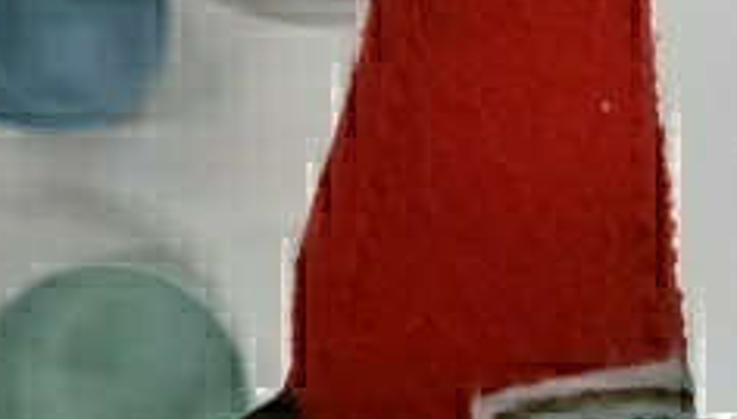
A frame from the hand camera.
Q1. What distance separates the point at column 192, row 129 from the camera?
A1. 18.7 in

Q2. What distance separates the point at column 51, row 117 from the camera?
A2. 17.9 in

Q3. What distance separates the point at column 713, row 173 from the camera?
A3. 18.9 in

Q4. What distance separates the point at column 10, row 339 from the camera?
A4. 17.9 in

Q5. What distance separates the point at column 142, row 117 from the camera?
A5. 18.6 in

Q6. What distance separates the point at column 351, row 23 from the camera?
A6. 18.7 in

